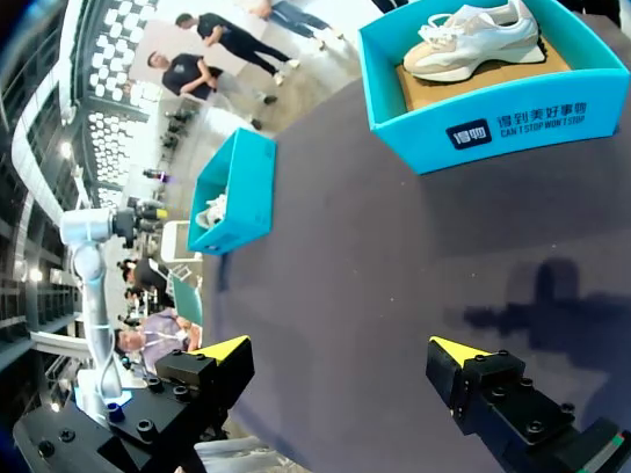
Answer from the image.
> How far into the scene is the point at (150,173), counting from the camera?
Roughly 556.6 cm.
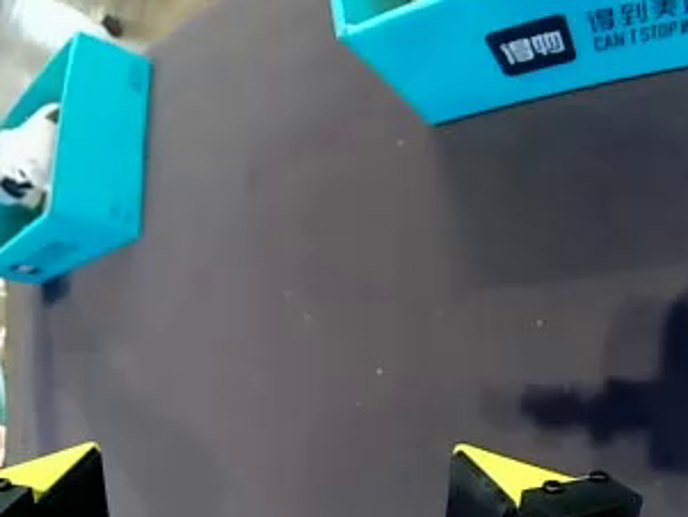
> How far into the scene is the point at (88,197), counting from the camera?
Roughly 53.7 cm.
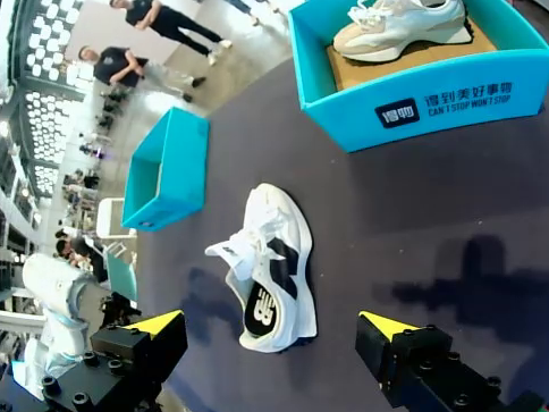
> How far into the scene is the point at (345,226), counting from the camera?
Roughly 36.6 cm.
